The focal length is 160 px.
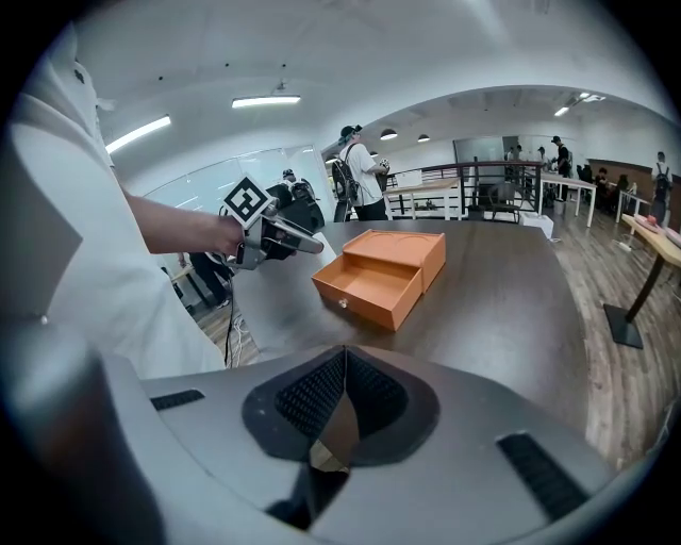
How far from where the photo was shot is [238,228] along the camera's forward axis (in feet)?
0.825

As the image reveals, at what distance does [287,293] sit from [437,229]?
24.00 inches

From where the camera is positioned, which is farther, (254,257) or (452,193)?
(452,193)

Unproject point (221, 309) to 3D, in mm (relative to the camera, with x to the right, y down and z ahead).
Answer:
(-1901, 624, 2156)

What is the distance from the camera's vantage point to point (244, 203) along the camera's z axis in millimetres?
218

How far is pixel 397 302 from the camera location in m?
0.256

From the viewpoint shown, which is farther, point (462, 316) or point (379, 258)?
point (379, 258)

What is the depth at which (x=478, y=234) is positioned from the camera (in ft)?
1.479

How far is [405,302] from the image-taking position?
276 mm

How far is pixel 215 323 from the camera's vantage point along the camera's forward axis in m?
1.876

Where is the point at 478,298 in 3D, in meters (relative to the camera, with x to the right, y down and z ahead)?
(0.269, 0.057, 0.260)

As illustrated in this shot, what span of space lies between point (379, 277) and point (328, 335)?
0.659 ft

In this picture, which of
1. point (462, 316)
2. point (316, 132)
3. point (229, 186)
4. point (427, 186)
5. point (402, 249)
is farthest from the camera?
point (316, 132)

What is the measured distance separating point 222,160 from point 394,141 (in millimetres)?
4462

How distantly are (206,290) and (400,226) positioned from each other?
3430mm

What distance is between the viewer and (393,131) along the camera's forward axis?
3.468 m

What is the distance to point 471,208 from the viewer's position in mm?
2185
